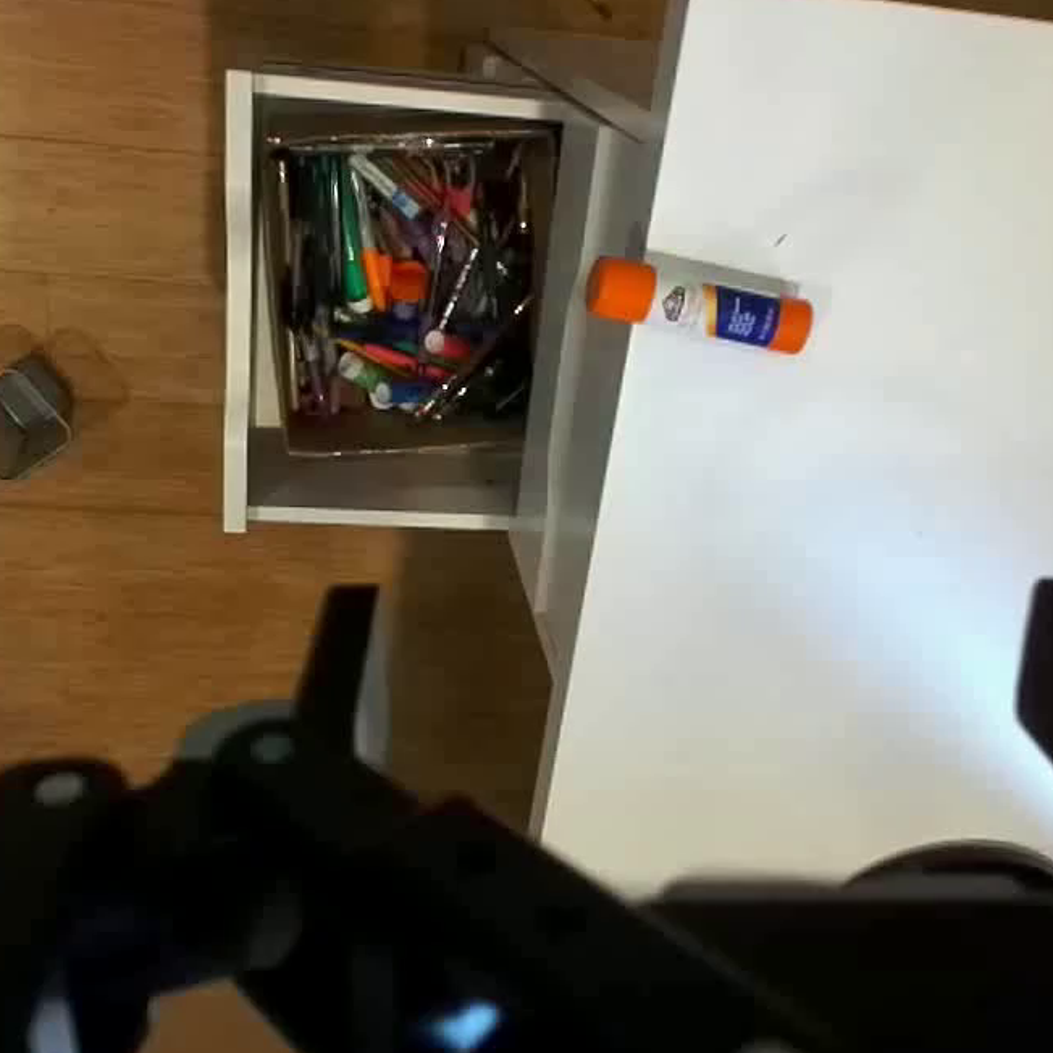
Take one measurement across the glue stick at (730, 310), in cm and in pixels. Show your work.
True span ~ 10.5 cm
Endpoints: (588, 282), (810, 327)
Span in pixels = sqrt((810 - 588)**2 + (327 - 282)**2) = 227 px
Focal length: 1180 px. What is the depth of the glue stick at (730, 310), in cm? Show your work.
Depth = focal length * true span / span in pixels = 1180 * 10.5 / 227 = 54.6 cm
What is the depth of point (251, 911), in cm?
11.6
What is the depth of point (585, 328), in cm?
71.6
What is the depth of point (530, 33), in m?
1.147
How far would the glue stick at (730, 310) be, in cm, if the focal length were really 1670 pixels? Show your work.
Depth = focal length * true span / span in pixels = 1670 * 10.5 / 227 = 77.2 cm
